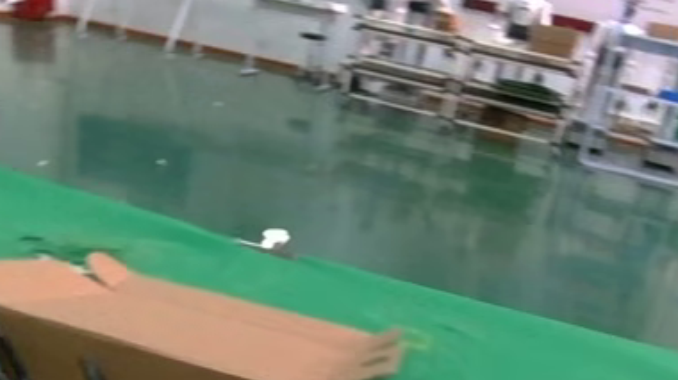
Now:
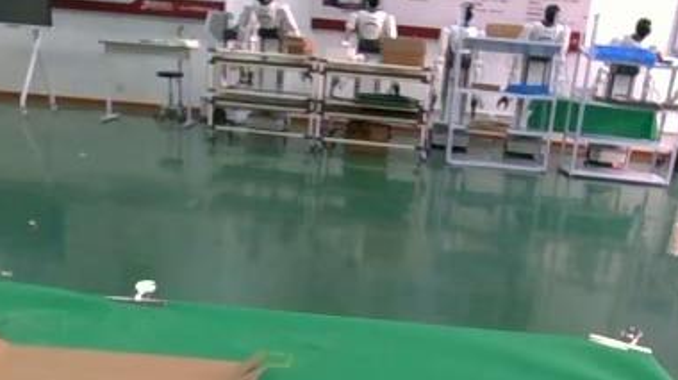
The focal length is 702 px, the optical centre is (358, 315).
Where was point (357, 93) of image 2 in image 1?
[498, 78]
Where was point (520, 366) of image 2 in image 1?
out of view
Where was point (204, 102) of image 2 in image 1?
[341, 68]
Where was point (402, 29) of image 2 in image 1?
[555, 18]
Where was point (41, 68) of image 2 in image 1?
[192, 16]
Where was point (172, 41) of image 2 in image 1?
[320, 4]
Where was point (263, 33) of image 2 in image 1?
[412, 5]
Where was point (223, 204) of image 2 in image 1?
[346, 172]
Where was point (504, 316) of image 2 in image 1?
[620, 332]
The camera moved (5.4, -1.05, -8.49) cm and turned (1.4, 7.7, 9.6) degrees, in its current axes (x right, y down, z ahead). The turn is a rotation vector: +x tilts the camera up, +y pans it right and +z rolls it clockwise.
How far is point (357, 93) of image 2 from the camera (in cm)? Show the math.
In image 1: (498, 78)
Lens distortion: small
Corrected for the turn = (498, 78) rotated by (-1.4, -7.7, -9.6) degrees = (363, 88)
Parallax in x = 363 - 357 = 6 px, too small to triangulate
Depth: about 613.8 cm
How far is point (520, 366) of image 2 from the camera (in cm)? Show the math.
In image 1: out of view, so can't triangulate
Depth: about 78.1 cm
